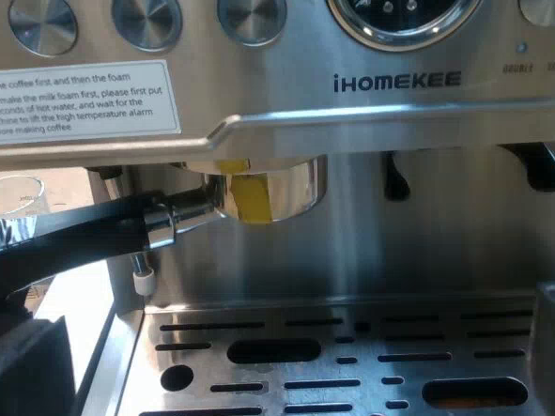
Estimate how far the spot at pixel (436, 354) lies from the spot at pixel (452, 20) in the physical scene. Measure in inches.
My estimate is 8.6 in.

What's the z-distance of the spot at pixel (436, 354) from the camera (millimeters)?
Close to 332 mm.

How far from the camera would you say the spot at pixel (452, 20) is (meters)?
I'd estimate 0.169 m.

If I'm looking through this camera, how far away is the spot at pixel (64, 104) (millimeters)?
Somewhere near 183 mm.

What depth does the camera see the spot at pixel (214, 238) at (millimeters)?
Estimated at 351 mm.

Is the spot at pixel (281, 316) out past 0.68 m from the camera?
no

